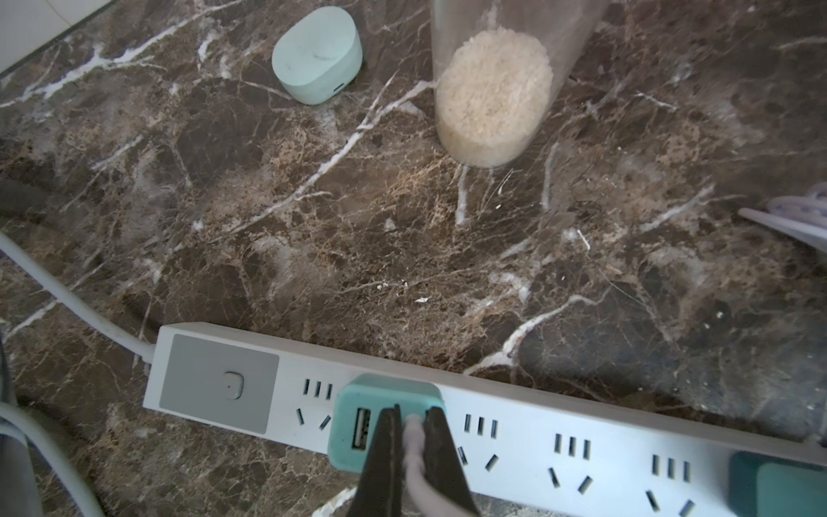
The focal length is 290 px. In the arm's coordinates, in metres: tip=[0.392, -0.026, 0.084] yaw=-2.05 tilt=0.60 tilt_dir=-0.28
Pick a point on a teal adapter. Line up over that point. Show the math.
Teal adapter: at (371, 393)
Spot straight below the gripper: (410, 421)
Error right in the image ≈ -0.016 m
Error up in the image ≈ 0.004 m
Image right, in the arm's axes = (cos(yaw), sin(yaw)) = (cos(-2.05), sin(-2.05)) = (-0.461, -0.887)
Image up, in the arm's axes = (-sin(yaw), cos(yaw)) = (0.887, -0.461)
Move = error right × image right + error up × image up = -0.016 × (-0.461, -0.887) + 0.004 × (0.887, -0.461) = (0.011, 0.012) m
New position = tip + move = (0.392, -0.026) + (0.011, 0.012) = (0.403, -0.014) m
Distance to move = √(0.011² + 0.012²) = 0.016 m
Lined up before moving (within 0.02 m)? 0.016 < 0.02, so yes
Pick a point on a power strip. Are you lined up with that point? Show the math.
Power strip: at (549, 451)
Spot straight below the gripper: (410, 421)
Error right in the image ≈ 0.059 m
Error up in the image ≈ -0.029 m
Image right, in the arm's axes = (cos(yaw), sin(yaw)) = (cos(-2.05), sin(-2.05)) = (-0.461, -0.887)
Image up, in the arm's axes = (-sin(yaw), cos(yaw)) = (0.887, -0.461)
Move = error right × image right + error up × image up = 0.059 × (-0.461, -0.887) + (-0.029) × (0.887, -0.461) = (-0.053, -0.039) m
New position = tip + move = (0.392, -0.026) + (-0.053, -0.039) = (0.339, -0.065) m
Distance to move = √((-0.053)² + (-0.039)²) = 0.066 m
Lined up (within 0.02 m)? 0.066 ≥ 0.02, so no
